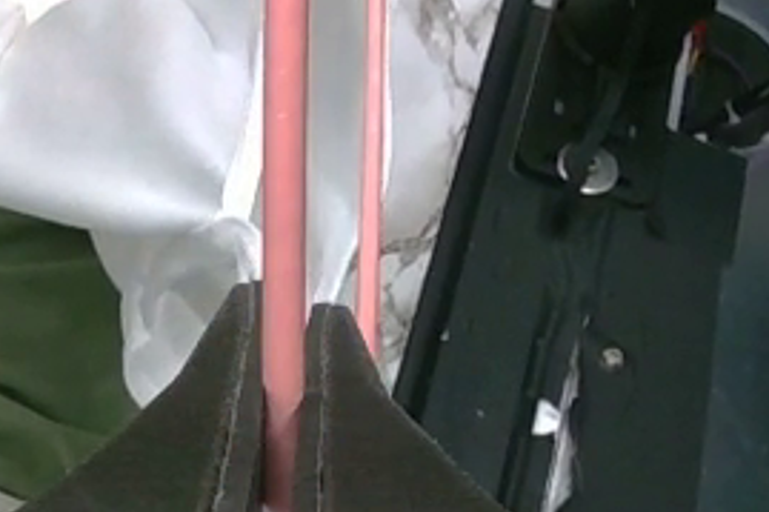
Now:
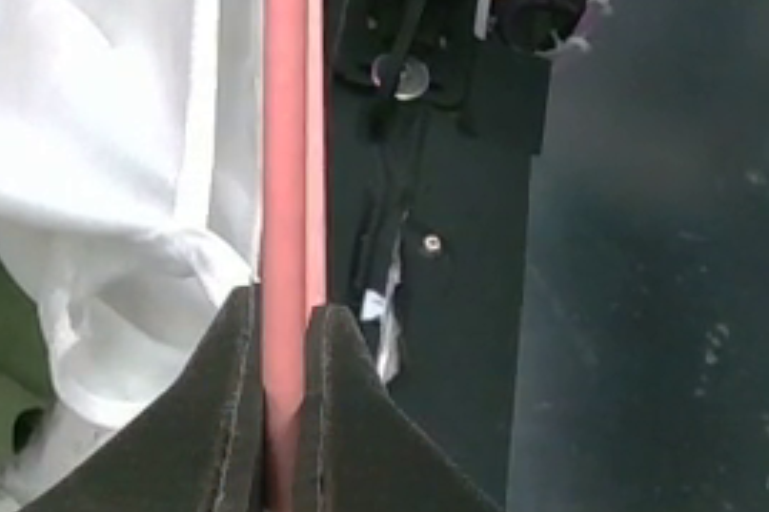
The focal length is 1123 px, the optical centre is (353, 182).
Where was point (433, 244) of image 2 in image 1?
[614, 357]
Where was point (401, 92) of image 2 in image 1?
[588, 187]
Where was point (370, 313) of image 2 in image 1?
[543, 427]
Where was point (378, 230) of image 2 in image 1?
[556, 335]
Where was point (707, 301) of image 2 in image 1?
out of view
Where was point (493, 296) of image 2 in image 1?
[675, 418]
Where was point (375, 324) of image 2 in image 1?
[551, 441]
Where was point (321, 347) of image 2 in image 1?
on the gripper
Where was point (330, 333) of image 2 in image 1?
on the gripper
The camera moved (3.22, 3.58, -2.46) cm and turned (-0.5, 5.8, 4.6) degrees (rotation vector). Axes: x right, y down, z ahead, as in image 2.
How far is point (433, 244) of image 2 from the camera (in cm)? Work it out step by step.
In image 1: (614, 357)
Lens distortion: small
Corrected for the turn = (614, 357) rotated by (0.5, -5.8, -4.6) degrees = (509, 327)
Disparity in y = 327 - 244 = 83 px
Pixels from centre = 327 - 182 = 145 px
Depth = (focal length * move down - pixels from centre * move ahead) / disparity = (1123 * 3.58 - 145 * (-2.46)) / 83 = (4020.34 - (-356.7)) / 83 = 4377.04 / 83 = 52.7 cm
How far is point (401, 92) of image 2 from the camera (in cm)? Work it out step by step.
In image 1: (588, 187)
Lens distortion: small
Corrected for the turn = (588, 187) rotated by (0.5, -5.8, -4.6) degrees = (471, 163)
Disparity in y = 163 - 92 = 71 px
Pixels from centre = 163 - 182 = -19 px
Depth = (focal length * move down - pixels from centre * move ahead) / disparity = (1123 * 3.58 - (-19) * (-2.46)) / 71 = (4020.34 - 46.74) / 71 = 3973.6 / 71 = 56.0 cm
